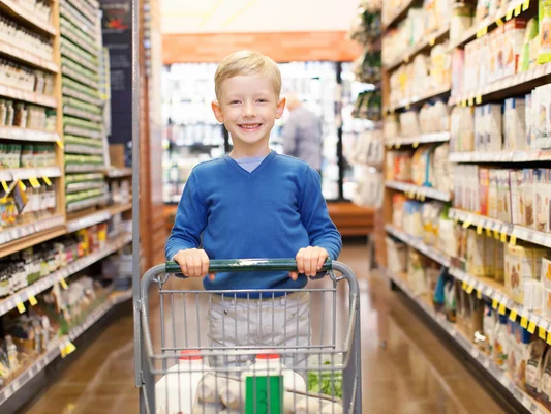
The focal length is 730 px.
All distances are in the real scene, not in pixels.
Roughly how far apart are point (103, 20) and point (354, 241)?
19.8ft

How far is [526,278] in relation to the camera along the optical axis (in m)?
3.39

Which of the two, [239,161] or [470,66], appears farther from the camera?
[470,66]

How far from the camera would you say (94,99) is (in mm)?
5413

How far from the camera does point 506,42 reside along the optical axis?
11.9ft

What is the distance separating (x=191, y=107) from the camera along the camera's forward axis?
11.5 meters

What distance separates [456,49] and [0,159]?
2791mm

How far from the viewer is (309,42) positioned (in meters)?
11.1

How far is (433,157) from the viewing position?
545 cm

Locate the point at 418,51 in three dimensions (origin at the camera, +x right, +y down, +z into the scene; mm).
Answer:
(1123, -1225, 5762)

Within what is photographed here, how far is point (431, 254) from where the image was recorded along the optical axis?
5184 millimetres

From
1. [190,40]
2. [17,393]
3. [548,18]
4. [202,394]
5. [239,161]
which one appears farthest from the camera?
[190,40]

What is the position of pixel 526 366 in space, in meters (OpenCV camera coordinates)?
(1.17, 0.74, 3.41)

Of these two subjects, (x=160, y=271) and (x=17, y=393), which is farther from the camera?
(x=17, y=393)

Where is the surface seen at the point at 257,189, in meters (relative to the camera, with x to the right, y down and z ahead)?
(-0.05, -0.05, 2.15)

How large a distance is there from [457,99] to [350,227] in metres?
6.53

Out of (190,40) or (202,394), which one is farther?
(190,40)

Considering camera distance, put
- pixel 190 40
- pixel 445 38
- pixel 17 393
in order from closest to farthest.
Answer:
pixel 17 393 → pixel 445 38 → pixel 190 40

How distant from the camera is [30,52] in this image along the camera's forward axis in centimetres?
397

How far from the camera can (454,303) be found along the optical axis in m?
4.80

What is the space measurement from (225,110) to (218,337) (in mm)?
656

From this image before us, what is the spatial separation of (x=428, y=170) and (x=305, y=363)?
153 inches

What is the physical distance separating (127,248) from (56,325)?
200 centimetres
